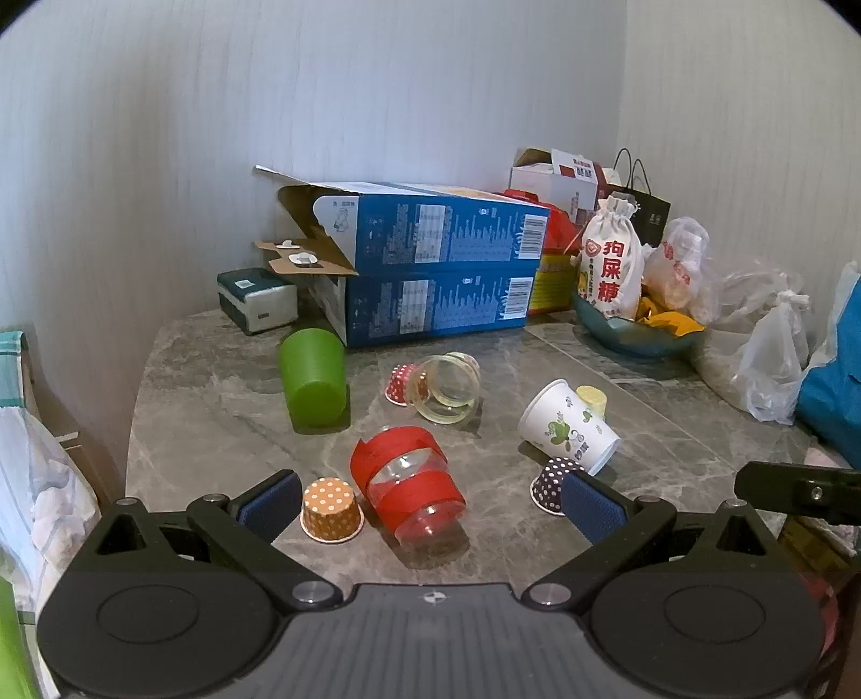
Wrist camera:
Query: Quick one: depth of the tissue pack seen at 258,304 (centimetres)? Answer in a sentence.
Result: The tissue pack seen at 258,304 is at a depth of 53.7 cm.
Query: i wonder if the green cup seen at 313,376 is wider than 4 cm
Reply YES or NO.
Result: YES
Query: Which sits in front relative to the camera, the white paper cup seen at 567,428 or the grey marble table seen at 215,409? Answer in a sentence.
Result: Of the grey marble table seen at 215,409 and the white paper cup seen at 567,428, the one nearer the lens is the white paper cup.
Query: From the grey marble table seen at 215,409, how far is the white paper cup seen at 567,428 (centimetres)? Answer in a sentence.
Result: The segment joining the grey marble table seen at 215,409 and the white paper cup seen at 567,428 has a length of 36.0 cm.
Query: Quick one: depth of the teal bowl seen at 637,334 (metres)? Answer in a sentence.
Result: The distance between the lens and the teal bowl seen at 637,334 is 0.535 m.
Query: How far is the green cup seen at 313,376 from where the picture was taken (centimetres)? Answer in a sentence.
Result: In camera coordinates, the green cup seen at 313,376 has a depth of 36.5 cm.
